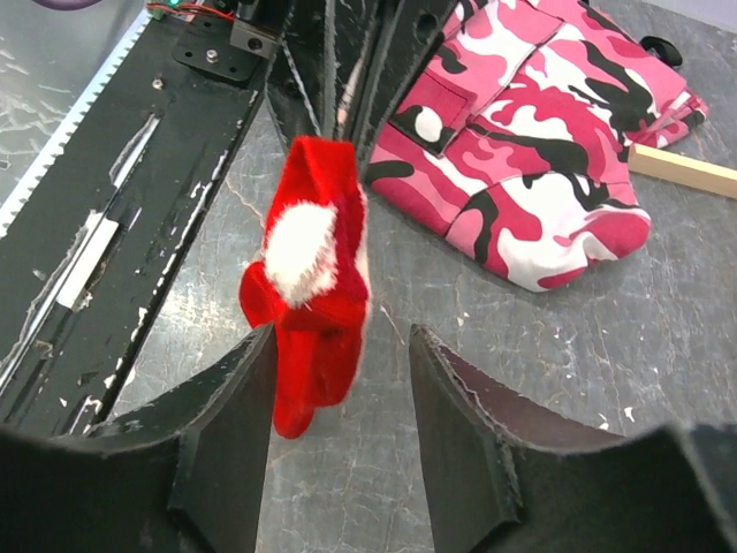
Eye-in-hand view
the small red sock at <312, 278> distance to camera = 0.128 m.
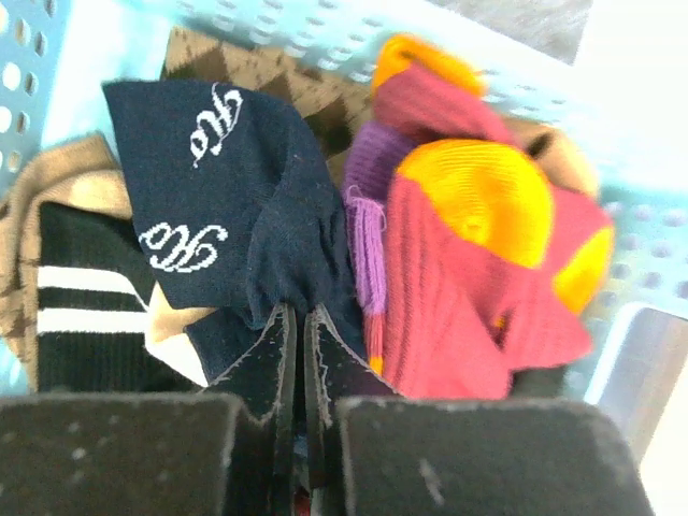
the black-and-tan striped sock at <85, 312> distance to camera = 0.186 m.
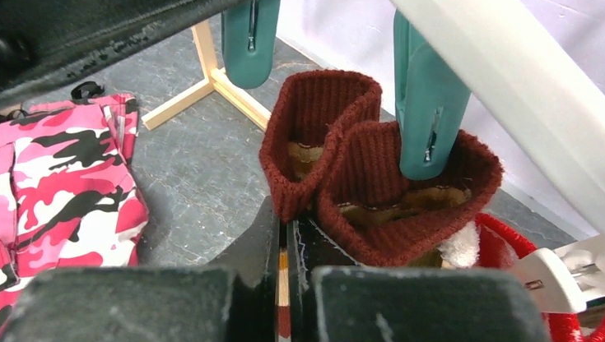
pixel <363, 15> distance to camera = 0.548 m.
